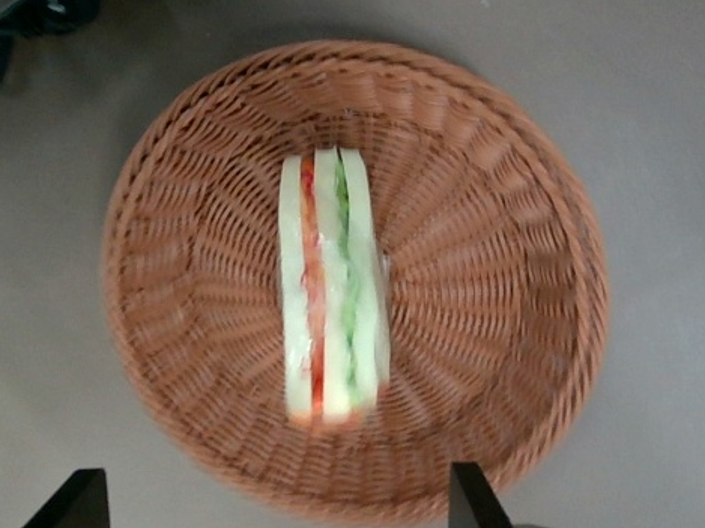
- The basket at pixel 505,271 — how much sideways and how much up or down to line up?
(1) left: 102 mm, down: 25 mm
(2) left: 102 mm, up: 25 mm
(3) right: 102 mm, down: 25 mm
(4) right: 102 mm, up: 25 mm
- 4
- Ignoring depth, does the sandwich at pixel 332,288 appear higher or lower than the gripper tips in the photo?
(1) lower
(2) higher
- 2
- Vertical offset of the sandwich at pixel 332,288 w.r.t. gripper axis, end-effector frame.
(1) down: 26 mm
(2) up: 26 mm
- 2
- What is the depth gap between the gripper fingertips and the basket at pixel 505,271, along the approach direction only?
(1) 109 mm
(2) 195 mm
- 2
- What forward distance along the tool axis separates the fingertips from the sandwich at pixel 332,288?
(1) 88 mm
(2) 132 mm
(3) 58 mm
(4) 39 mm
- 2
